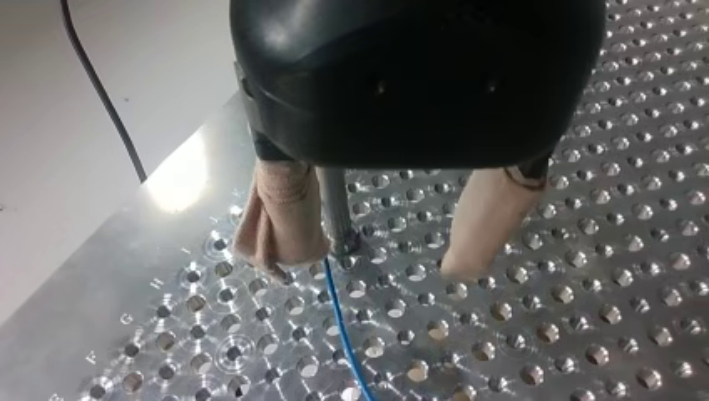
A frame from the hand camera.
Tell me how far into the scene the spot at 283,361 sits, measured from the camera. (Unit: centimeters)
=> Maybe 21.1 cm.
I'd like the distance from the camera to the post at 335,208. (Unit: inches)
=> Somewhere near 8.6 in.
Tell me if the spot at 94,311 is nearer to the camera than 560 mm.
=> Yes.
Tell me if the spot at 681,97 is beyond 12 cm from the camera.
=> Yes.
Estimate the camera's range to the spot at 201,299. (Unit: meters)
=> It's roughly 0.231 m from the lens.
